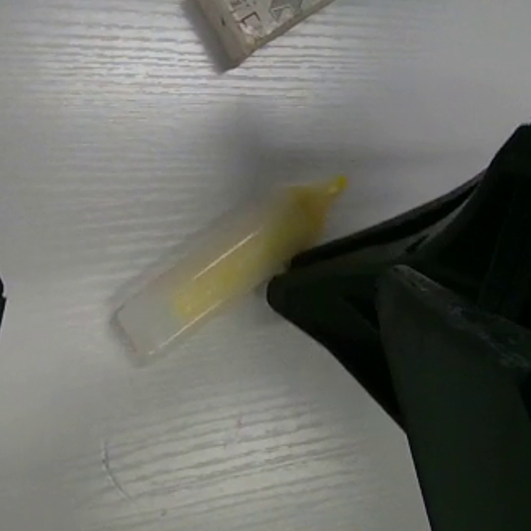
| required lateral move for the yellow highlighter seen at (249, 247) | right |
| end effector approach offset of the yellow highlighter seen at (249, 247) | 6.0 cm |
